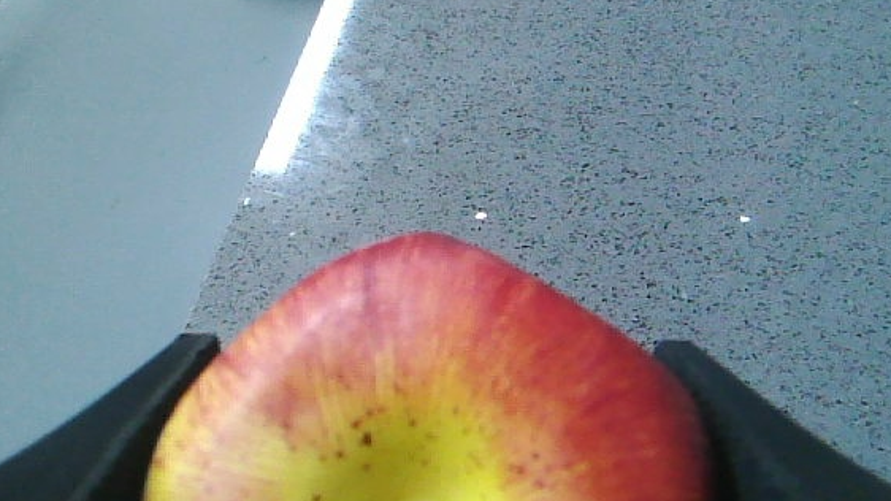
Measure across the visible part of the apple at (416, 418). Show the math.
Actual size ≈ 6.1 cm
Endpoints: (172, 418), (696, 418)
Size in the image = 696 - 172 = 524 px
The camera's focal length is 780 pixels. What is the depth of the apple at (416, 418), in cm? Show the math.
Depth = focal length * actual size / size in the image = 780 * 6.1 / 524 = 9.1 cm
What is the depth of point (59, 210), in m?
1.519
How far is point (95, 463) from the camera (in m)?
0.081
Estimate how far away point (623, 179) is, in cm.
42.5
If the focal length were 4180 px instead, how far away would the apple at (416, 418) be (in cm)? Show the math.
Depth = focal length * actual size / size in the image = 4180 * 6.1 / 524 = 48.7 cm
